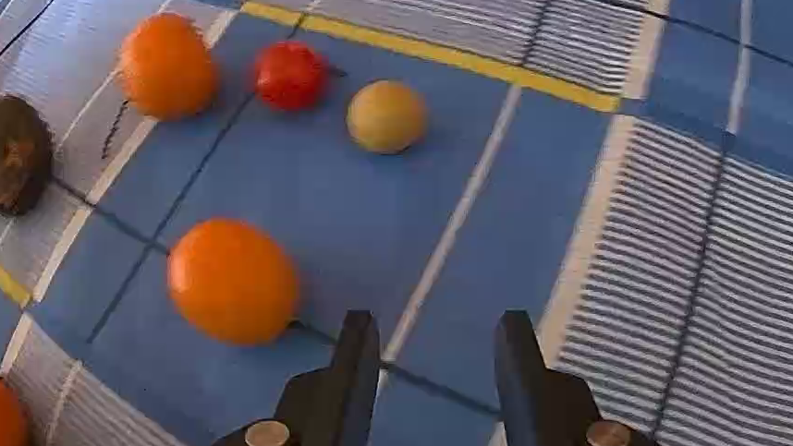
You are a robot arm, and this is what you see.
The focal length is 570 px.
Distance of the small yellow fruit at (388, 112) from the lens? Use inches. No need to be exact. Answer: Depth: 7 in.
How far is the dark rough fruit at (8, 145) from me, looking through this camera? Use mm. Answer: 182 mm, roughly.
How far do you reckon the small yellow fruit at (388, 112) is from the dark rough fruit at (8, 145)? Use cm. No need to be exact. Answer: Close to 16 cm.
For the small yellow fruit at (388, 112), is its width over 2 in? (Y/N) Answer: N.
